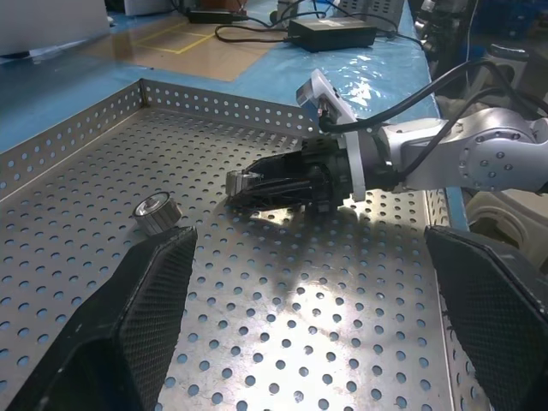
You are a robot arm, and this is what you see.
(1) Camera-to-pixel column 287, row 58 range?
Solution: 27.7 in
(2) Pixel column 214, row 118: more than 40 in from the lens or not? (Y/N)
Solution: N
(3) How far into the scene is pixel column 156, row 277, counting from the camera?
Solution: 2.9 in
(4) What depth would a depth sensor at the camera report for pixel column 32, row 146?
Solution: 13.3 in
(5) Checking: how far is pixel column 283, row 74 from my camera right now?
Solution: 24.8 in
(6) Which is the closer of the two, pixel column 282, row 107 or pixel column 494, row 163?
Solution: Pixel column 494, row 163
